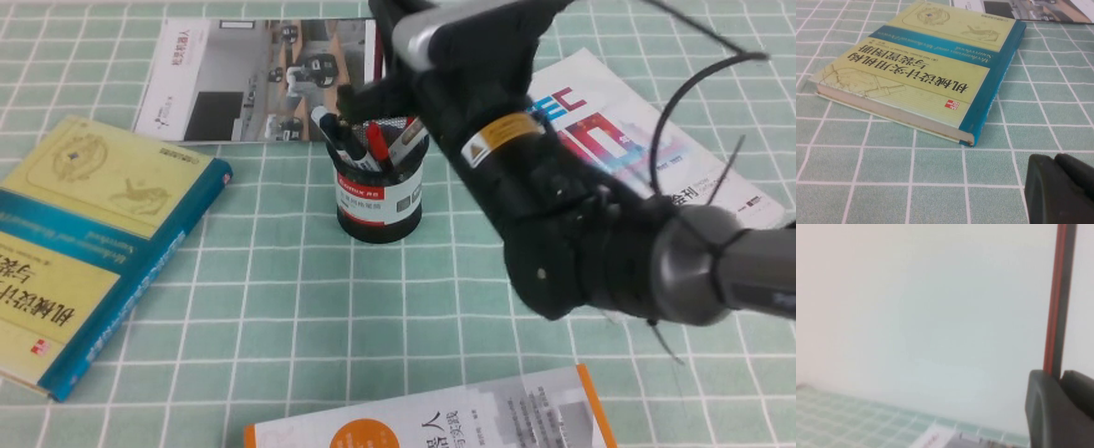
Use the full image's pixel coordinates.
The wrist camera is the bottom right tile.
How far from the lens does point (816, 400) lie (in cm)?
72.1

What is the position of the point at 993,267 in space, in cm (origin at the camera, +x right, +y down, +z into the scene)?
(8.6, -11.7, 46.2)

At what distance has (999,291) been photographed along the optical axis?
0.467 m

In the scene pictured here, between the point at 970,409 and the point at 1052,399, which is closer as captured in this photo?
the point at 1052,399

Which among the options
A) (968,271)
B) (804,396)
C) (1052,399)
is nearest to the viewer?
(1052,399)

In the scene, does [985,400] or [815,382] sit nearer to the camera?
[985,400]

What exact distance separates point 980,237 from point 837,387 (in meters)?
0.502

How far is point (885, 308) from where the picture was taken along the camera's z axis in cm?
57.8

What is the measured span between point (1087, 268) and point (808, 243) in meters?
0.559

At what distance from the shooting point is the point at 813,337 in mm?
703

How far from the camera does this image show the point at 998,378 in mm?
506

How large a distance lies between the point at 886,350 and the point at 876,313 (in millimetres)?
82

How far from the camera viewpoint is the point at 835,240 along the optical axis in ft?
1.934

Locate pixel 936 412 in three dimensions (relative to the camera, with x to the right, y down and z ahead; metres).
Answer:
(-0.009, 0.155, 0.592)

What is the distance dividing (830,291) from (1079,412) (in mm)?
636

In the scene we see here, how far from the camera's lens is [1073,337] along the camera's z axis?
1.439 feet

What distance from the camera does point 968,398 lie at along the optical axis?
21.58 inches
